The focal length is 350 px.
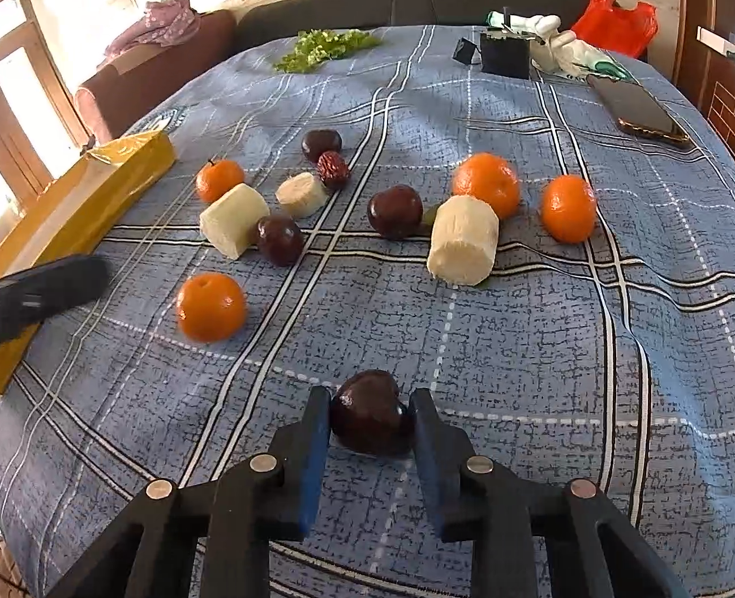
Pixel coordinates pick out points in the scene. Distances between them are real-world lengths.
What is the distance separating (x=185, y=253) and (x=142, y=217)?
0.103 meters

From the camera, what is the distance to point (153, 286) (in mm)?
200

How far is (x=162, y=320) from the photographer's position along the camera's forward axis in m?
0.180

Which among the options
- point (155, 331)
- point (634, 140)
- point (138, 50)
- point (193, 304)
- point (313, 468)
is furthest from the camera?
point (138, 50)

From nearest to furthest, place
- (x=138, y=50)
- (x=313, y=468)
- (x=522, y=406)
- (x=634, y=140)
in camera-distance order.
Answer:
(x=313, y=468) → (x=522, y=406) → (x=634, y=140) → (x=138, y=50)

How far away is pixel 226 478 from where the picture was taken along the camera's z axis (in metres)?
0.069

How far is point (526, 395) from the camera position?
4.74 inches

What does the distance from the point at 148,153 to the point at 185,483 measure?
0.314 metres

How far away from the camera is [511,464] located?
4.12 inches

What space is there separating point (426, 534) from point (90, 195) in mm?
350

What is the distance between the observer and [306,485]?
0.073 metres

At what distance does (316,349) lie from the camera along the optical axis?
0.497 feet

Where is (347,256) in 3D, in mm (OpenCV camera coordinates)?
(-11, -22, 183)

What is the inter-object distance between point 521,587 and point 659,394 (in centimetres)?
10.2

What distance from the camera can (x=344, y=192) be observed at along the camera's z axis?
22.0cm

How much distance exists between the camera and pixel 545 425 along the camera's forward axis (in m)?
0.110

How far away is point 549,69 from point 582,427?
40.9cm

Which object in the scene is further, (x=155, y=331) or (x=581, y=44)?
(x=581, y=44)

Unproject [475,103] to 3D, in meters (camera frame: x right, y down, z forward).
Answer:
(0.098, -0.178, 0.271)

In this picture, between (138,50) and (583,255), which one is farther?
(138,50)

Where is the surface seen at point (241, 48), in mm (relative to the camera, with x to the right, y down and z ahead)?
(-632, -1266, 1334)

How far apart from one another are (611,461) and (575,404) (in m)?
0.027

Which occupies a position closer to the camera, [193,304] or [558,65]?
[193,304]
